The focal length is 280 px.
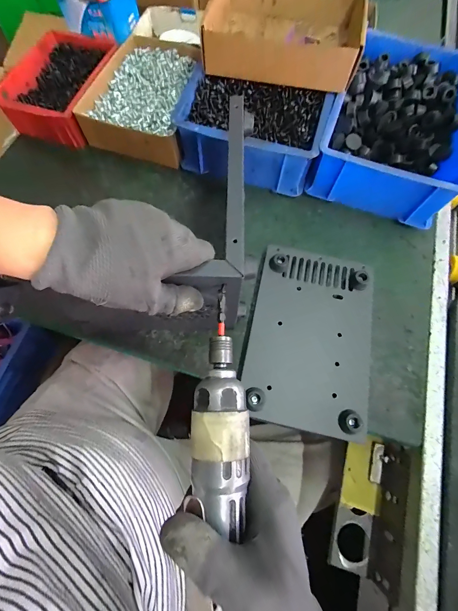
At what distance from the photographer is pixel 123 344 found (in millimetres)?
355

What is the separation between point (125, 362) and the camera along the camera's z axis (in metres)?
0.47

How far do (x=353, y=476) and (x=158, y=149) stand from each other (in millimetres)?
555

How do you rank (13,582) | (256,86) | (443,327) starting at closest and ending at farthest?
(13,582) → (443,327) → (256,86)

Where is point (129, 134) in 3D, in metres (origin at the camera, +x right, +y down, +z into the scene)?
(-0.151, -0.260, 0.422)

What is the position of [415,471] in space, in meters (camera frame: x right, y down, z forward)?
(0.220, 0.196, 0.329)

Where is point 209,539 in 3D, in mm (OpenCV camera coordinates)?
(-11, 126, 150)

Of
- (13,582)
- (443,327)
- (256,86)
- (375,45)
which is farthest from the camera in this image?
(375,45)

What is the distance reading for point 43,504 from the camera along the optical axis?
0.22 m

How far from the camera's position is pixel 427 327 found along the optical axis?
37.9 cm

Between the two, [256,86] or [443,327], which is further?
[256,86]

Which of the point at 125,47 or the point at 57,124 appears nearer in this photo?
the point at 57,124

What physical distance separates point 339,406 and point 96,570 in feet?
0.88

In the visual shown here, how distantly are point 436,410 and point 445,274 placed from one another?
201 millimetres

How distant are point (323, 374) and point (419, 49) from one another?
1.834 ft

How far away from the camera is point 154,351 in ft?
1.15

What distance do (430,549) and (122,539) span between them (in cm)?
32.1

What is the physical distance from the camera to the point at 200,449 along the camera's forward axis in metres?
0.18

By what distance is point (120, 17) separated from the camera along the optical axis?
0.47m

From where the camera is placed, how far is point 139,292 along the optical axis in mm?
196

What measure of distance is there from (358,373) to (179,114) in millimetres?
415

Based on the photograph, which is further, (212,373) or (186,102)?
(186,102)

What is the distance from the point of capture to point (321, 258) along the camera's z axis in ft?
1.27
